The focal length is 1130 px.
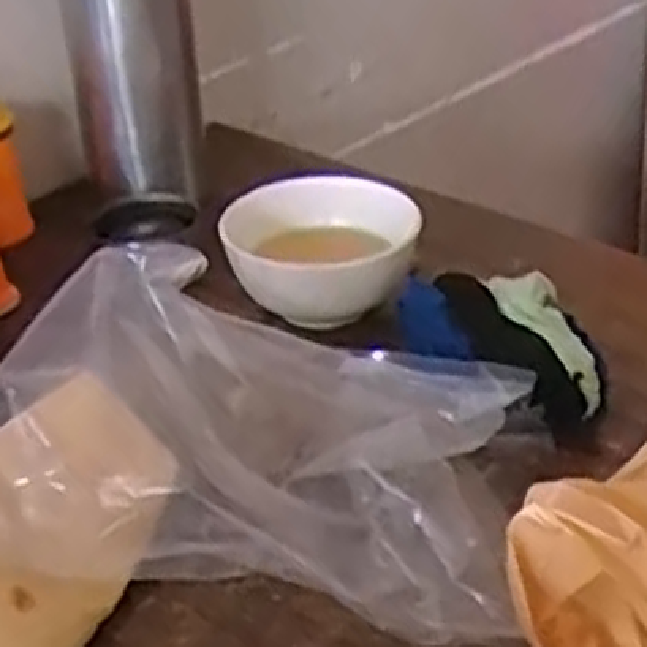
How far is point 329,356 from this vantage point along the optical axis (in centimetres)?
51.9

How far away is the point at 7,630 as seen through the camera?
0.405m

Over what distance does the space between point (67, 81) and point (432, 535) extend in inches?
17.28

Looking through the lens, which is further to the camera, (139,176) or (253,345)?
(139,176)

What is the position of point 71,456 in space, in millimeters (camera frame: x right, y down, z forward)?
(-104, 55, 466)

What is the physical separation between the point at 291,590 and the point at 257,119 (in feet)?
1.859

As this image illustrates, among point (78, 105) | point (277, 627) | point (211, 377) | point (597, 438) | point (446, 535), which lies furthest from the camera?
point (78, 105)

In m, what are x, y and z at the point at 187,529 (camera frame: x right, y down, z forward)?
(-0.053, 0.080, 0.438)

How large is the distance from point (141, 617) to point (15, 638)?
6.0cm

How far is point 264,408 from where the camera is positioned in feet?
1.655

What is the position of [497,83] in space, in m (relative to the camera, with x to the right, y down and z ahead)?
(0.178, -0.246, 1.182)

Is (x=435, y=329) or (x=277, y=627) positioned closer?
(x=277, y=627)

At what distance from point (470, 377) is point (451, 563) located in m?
0.142

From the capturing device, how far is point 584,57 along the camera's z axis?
127.6 cm

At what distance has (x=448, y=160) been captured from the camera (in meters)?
1.173

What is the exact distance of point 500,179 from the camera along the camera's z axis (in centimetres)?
125.8

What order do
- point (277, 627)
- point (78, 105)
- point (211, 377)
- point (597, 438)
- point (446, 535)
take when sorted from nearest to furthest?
point (446, 535)
point (277, 627)
point (211, 377)
point (597, 438)
point (78, 105)

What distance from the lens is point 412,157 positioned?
3.692 ft

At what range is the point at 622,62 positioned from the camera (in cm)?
132.2

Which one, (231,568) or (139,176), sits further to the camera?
(139,176)

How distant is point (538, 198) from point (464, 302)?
2.614 feet

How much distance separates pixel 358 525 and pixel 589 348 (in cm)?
17.0

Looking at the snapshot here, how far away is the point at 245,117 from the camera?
93.1cm
